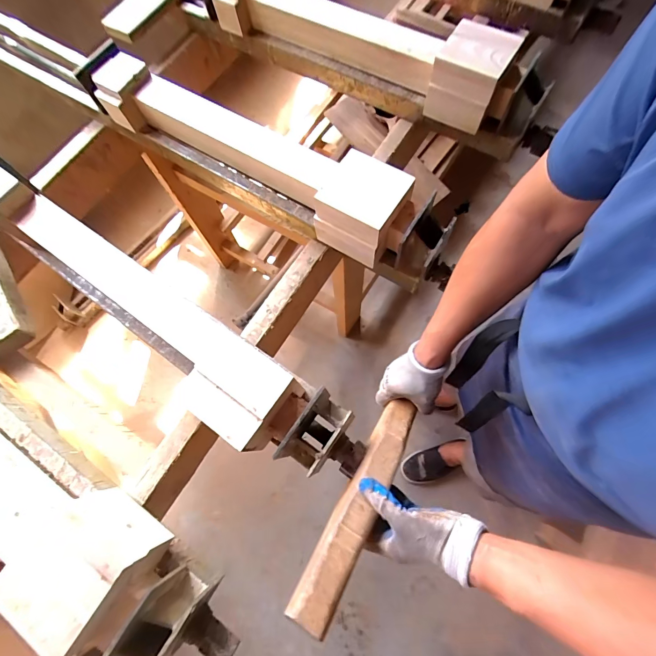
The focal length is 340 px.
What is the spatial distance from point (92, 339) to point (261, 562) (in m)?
1.088

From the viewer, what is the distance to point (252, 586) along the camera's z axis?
1.144 metres

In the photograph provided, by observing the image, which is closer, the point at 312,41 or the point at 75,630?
the point at 75,630

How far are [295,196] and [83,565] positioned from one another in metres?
0.625

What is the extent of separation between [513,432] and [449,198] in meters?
1.216

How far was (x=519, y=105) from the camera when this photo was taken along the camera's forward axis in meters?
0.619

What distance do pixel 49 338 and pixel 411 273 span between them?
1.507 metres

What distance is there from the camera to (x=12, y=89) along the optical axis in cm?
105.7

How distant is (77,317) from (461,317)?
152.9 centimetres

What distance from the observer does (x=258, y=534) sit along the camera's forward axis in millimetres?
1208

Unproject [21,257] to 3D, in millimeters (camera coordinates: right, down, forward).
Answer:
(-673, -156, 754)

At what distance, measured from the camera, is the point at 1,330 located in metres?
0.604

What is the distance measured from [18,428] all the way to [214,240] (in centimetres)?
93.1

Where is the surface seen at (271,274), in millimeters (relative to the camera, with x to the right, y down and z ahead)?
(-224, -213, 1363)

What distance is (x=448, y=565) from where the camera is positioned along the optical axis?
14.74 inches

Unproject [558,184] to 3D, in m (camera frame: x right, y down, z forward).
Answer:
(0.215, -0.134, 0.320)

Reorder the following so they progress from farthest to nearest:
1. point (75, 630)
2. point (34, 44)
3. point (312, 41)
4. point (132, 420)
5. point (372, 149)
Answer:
point (132, 420), point (372, 149), point (34, 44), point (312, 41), point (75, 630)

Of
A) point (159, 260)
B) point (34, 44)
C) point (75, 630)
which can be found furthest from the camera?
point (159, 260)

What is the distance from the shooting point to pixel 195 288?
4.841ft

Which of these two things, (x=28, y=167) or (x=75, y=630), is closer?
(x=75, y=630)

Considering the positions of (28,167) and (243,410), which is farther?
(28,167)

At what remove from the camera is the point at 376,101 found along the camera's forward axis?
2.447 feet

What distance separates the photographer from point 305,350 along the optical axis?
4.599 feet
